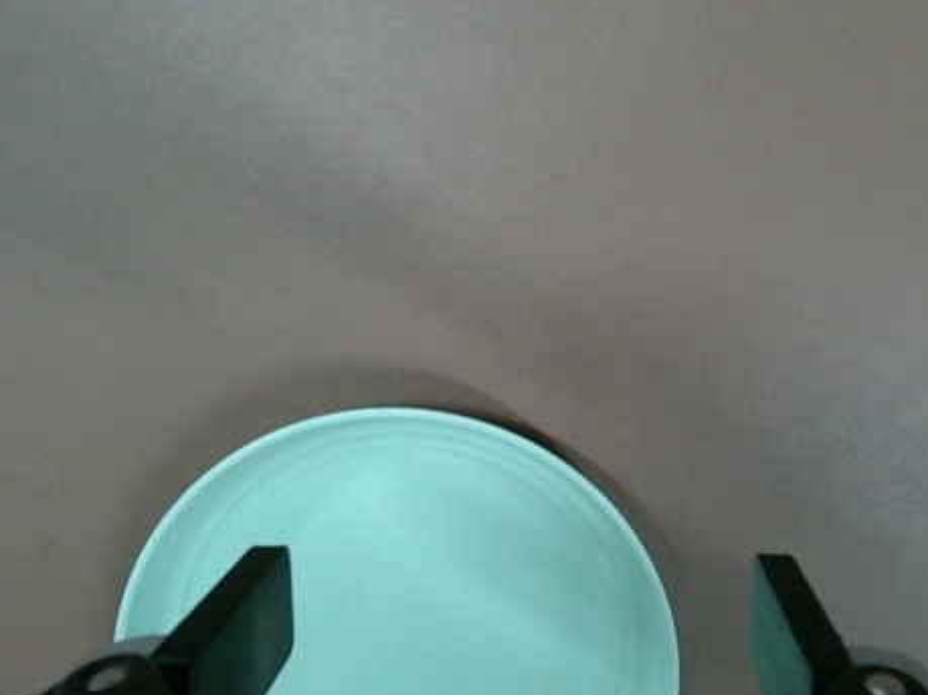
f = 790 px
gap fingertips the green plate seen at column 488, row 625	6.0 inches
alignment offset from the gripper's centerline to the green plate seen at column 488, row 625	0.9 inches left, 3.0 inches down
